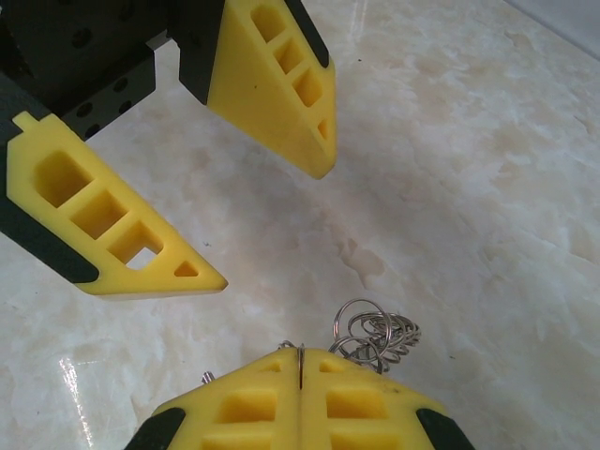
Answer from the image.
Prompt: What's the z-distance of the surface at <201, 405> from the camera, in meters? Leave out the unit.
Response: 0.066

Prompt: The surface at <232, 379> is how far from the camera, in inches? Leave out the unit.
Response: 2.9

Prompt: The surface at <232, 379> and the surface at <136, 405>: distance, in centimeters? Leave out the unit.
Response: 20.8

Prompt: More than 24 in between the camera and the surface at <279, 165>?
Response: no

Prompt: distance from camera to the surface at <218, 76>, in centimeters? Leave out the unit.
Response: 13.4

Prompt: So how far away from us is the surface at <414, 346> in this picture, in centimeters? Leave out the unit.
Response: 26.8

